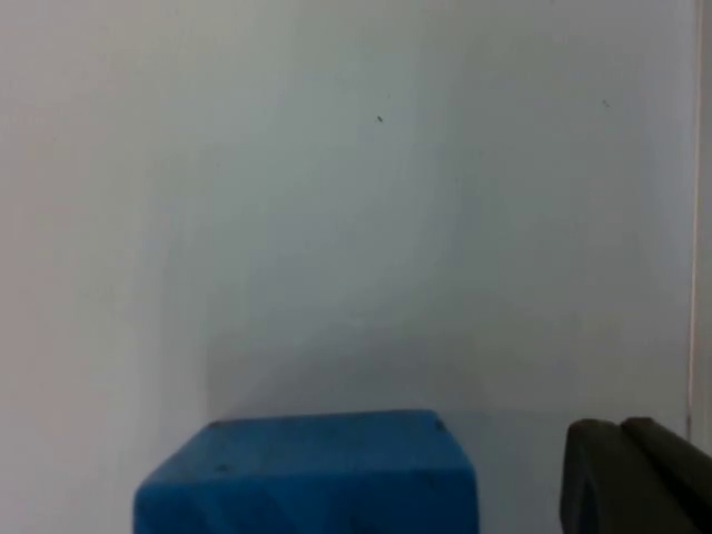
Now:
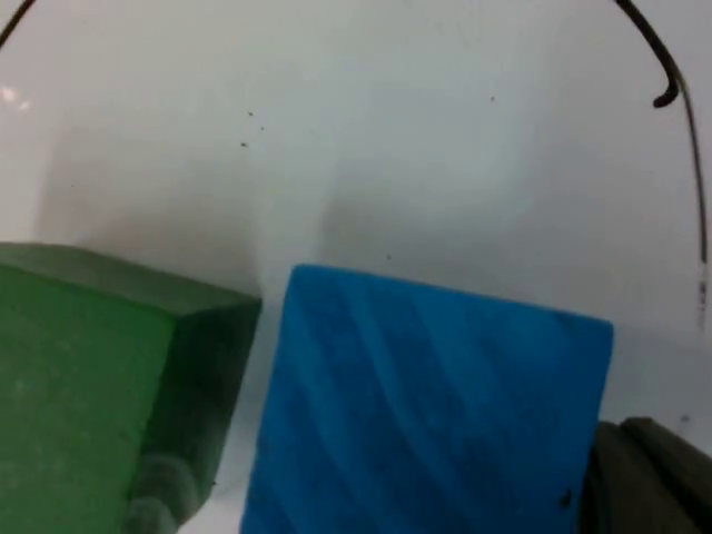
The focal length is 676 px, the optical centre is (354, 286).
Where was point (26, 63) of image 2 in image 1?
out of view
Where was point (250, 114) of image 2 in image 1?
out of view
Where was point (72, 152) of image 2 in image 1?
out of view
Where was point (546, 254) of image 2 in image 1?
out of view
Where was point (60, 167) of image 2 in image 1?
out of view
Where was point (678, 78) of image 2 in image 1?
out of view
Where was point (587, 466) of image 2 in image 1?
on the gripper
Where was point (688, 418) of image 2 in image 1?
out of view
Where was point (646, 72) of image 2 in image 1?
out of view
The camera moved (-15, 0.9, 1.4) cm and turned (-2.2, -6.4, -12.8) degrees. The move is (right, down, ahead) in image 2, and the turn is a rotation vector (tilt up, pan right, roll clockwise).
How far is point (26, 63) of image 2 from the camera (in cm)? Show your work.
Same point in image 1: out of view, so can't triangulate
Depth ≈ 16.9 cm
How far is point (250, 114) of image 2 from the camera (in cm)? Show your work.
Same point in image 1: out of view, so can't triangulate
Depth ≈ 16.2 cm
